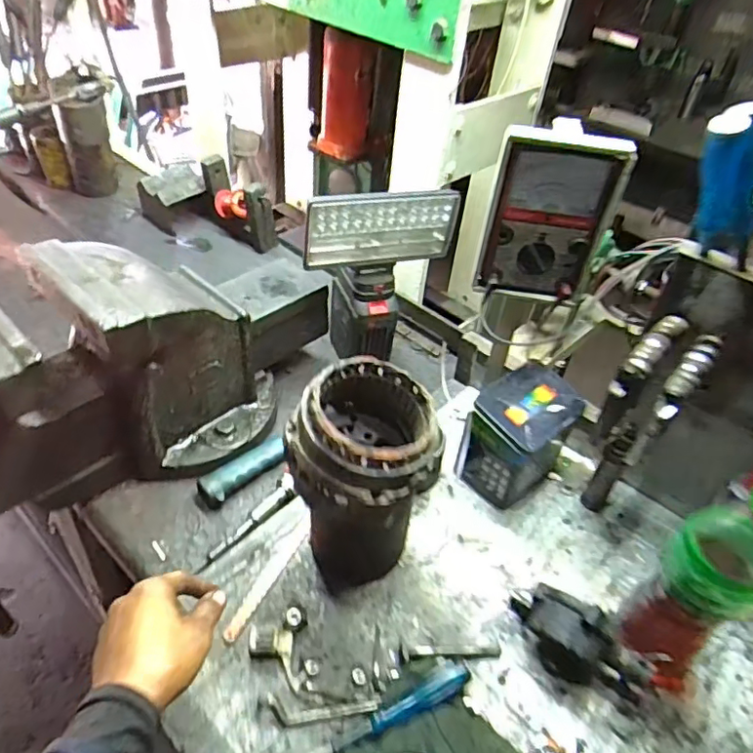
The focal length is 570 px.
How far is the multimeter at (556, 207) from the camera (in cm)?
59.6
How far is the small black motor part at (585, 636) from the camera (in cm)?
55.9
